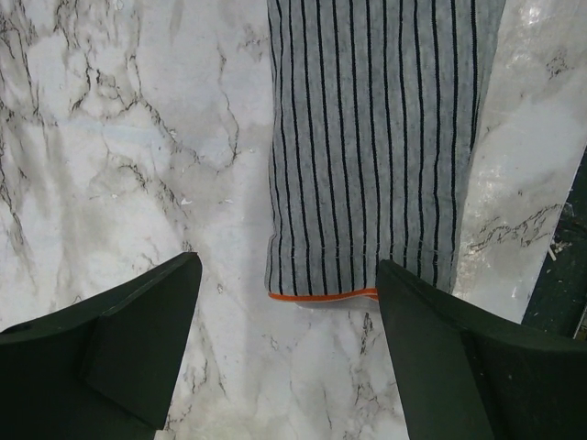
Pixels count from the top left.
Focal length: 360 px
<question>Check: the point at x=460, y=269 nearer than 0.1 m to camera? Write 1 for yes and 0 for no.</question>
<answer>0</answer>
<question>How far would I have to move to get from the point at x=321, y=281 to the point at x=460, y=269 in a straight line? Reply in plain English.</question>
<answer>Going straight from the point at x=321, y=281 to the point at x=460, y=269 covers 0.065 m.</answer>
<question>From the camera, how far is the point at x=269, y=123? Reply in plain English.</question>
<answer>The point at x=269, y=123 has a depth from the camera of 0.170 m.</answer>
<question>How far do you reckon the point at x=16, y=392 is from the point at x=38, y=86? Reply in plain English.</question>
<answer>The segment joining the point at x=16, y=392 and the point at x=38, y=86 has a length of 0.202 m.</answer>
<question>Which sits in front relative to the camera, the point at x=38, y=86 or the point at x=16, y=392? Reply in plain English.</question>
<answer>In the depth comparison of the point at x=38, y=86 and the point at x=16, y=392, the closer one is the point at x=16, y=392.</answer>
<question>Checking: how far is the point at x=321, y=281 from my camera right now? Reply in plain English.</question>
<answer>The camera is separated from the point at x=321, y=281 by 0.175 m.</answer>
